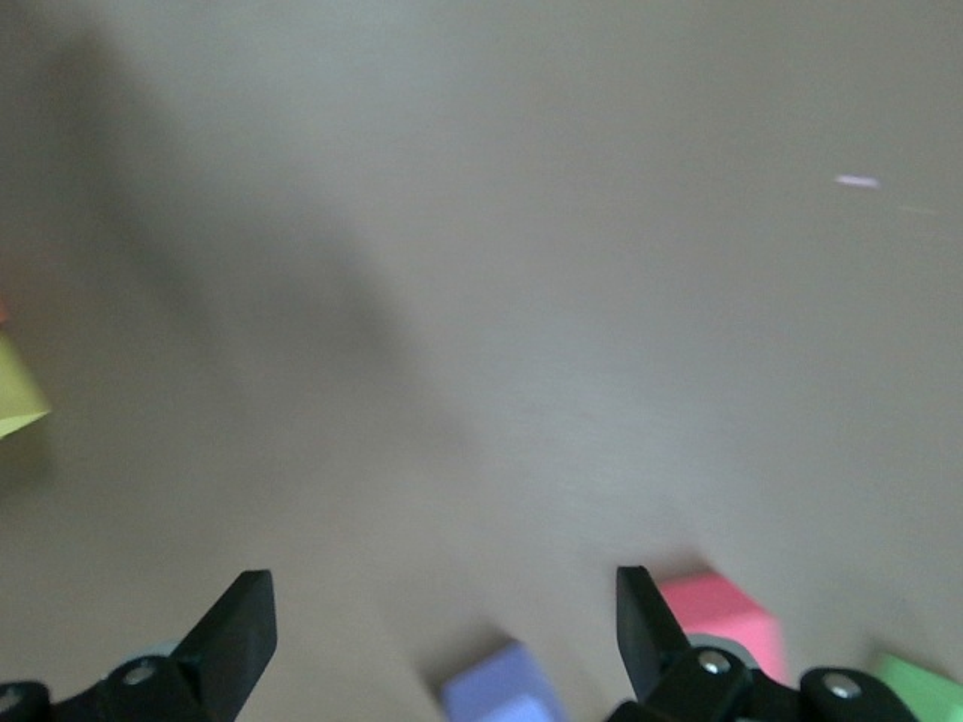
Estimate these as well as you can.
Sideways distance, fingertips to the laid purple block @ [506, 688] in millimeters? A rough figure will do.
right by 25
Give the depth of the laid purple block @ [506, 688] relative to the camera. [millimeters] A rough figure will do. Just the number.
343
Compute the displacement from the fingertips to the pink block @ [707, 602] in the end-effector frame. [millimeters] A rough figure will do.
right by 150, down by 110 and forward by 180
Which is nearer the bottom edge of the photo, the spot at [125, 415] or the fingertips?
the fingertips
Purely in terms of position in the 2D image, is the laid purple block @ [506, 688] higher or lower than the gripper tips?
lower
